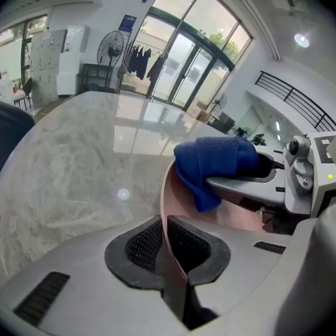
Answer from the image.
[INFO] extra camera distance the surface at (165, 138) compared to the surface at (161, 157) (cm): 5.3
[INFO] farther-by the surface at (189, 97) vs the surface at (164, 124) (cm): 296.7
[INFO] further back: the surface at (151, 97) or the surface at (86, 97): surface at (151, 97)
[INFO] the surface at (79, 201) depth (cm): 8.6
[INFO] the surface at (165, 138)–the surface at (161, 157) distance (cm): 7.7
